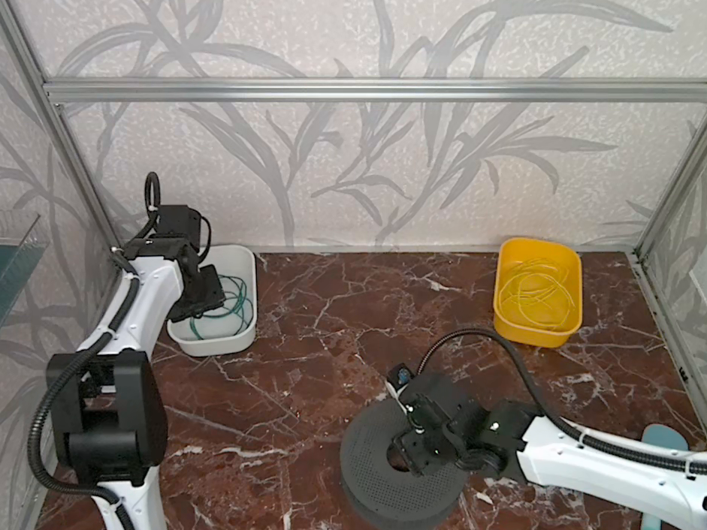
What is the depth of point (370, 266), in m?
1.213
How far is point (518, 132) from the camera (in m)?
1.066
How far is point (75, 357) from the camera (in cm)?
54.1
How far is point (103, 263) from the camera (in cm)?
123.4
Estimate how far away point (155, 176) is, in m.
0.836
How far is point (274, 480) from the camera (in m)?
0.905
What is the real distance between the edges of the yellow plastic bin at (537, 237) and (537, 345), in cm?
24.9
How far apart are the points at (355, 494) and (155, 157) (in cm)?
74.5
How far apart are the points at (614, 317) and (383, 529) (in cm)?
64.1
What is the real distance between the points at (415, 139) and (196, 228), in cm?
48.1
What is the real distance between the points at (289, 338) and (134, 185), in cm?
45.4
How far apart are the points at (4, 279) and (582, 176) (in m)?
1.037
